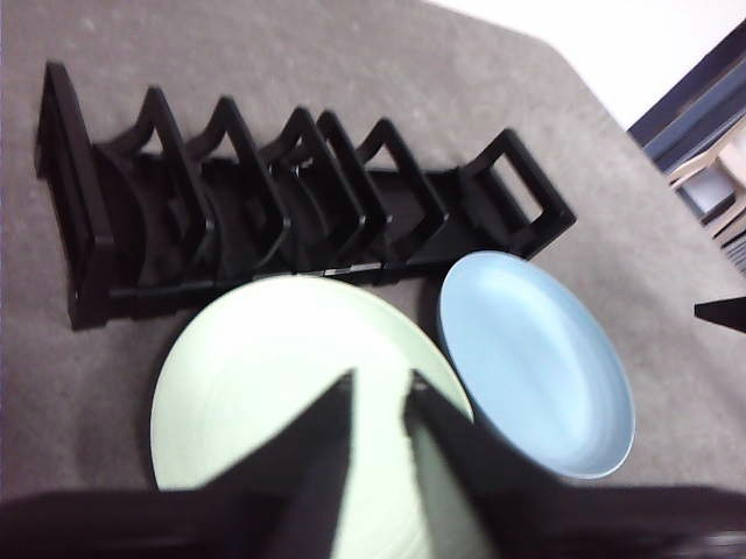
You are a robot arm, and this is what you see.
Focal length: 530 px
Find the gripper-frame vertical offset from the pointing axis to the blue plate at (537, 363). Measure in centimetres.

Move the gripper 15.7 cm down.

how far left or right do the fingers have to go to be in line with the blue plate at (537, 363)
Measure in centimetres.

It comes to 13.5 cm to the right.

